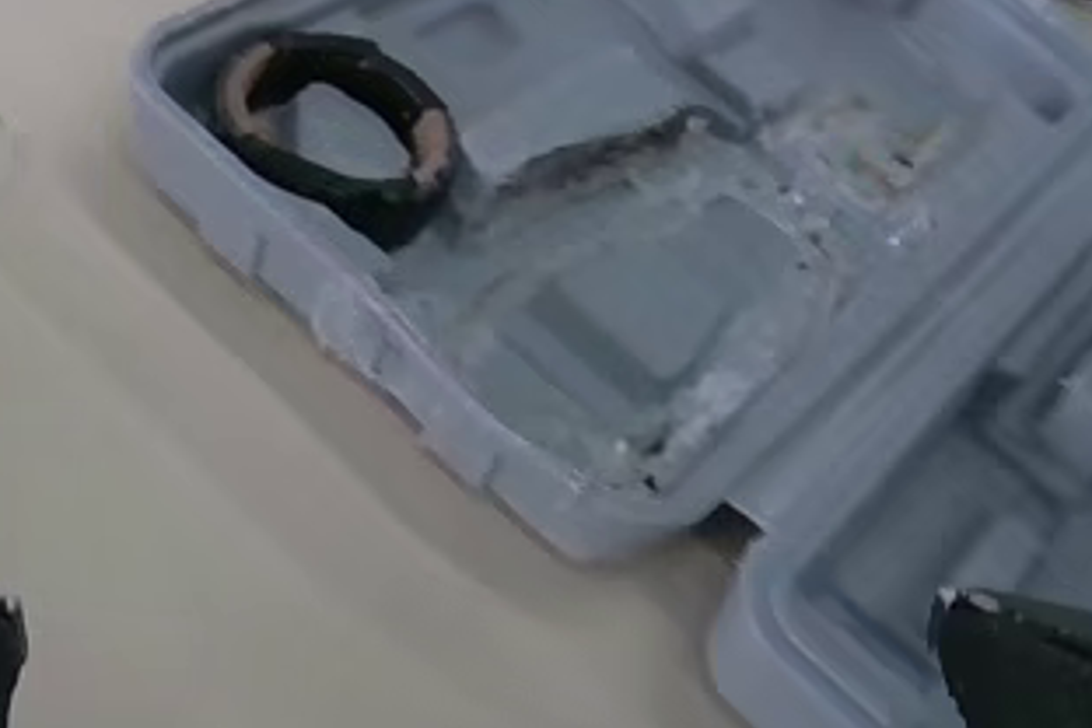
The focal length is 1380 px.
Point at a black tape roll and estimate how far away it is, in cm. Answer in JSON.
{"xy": [278, 68], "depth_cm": 23.3}
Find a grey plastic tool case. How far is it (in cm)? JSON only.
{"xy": [796, 246], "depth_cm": 26.1}
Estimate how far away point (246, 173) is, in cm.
21.0
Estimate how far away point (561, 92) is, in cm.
24.7
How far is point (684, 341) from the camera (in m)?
0.232
